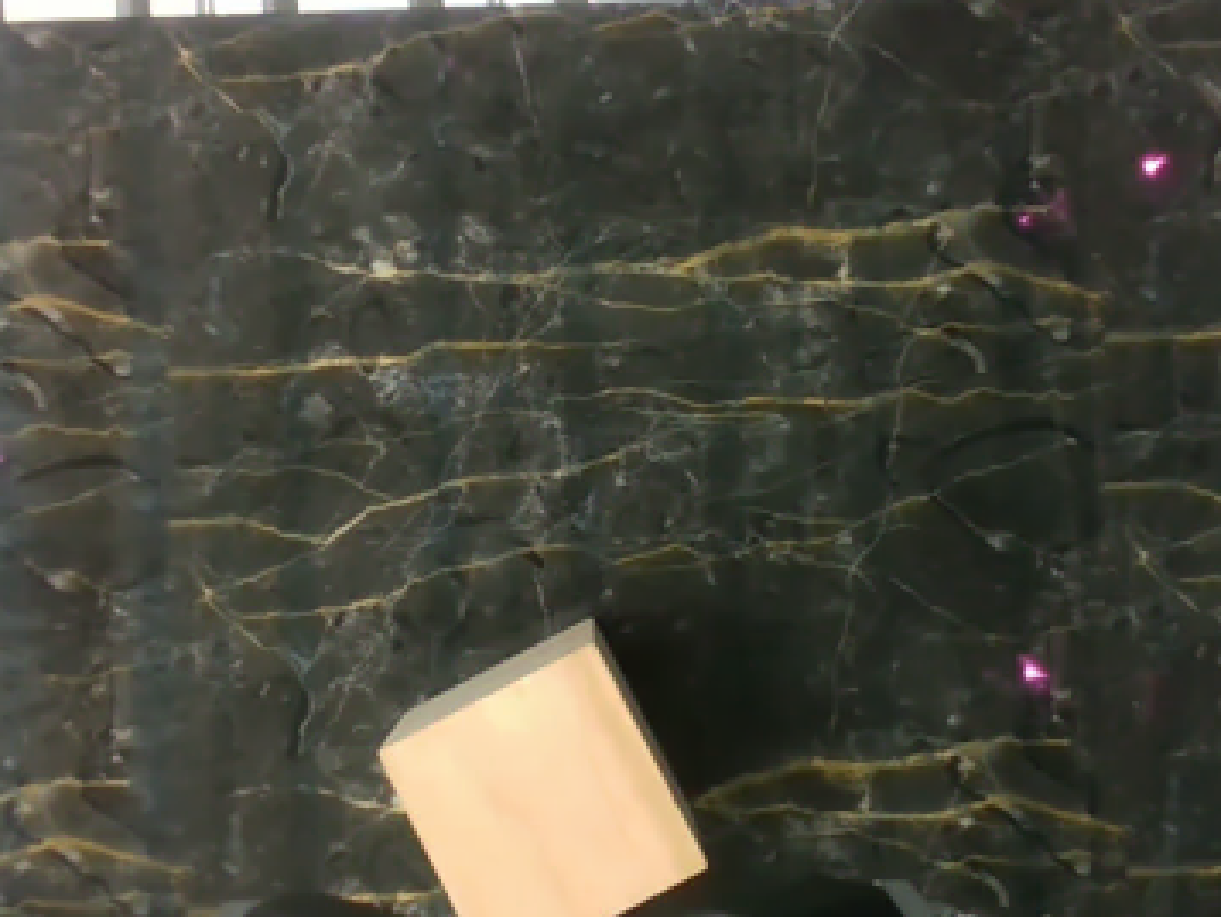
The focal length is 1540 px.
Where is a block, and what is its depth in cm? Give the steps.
Location: (528, 771)
Edges: (429, 854), (653, 742)
Span in the image = sqrt((653 - 429)^2 + (854 - 742)^2) = 250 px
True span ≈ 6.0 cm
Distance = focal length * true span / span in the image = 1540 * 6.0 / 250 = 37.0 cm
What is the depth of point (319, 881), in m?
0.429
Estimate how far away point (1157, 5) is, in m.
0.436
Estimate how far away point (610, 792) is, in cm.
36.9
